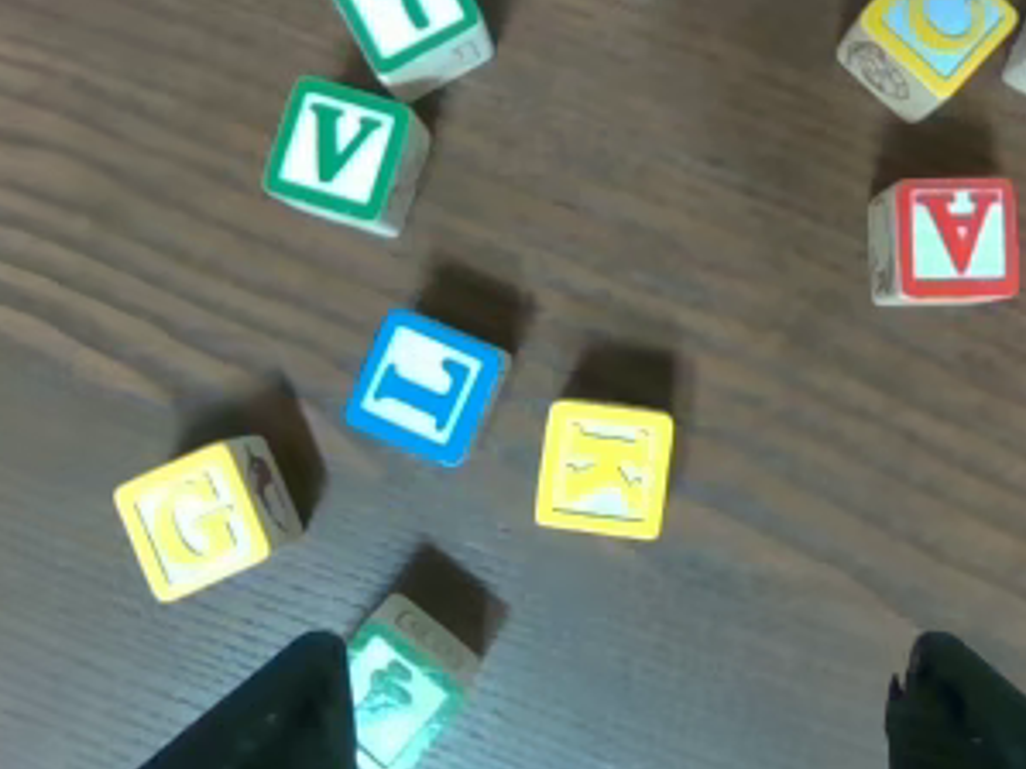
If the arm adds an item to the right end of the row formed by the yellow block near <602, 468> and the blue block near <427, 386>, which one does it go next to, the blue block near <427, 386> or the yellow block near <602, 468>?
the yellow block
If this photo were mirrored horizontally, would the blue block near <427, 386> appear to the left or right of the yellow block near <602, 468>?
right
